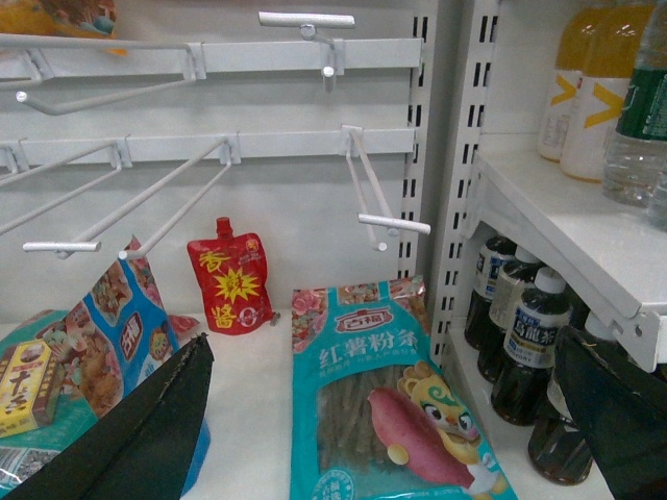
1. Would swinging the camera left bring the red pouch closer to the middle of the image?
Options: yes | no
yes
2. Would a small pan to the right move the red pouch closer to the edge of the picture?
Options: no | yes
yes
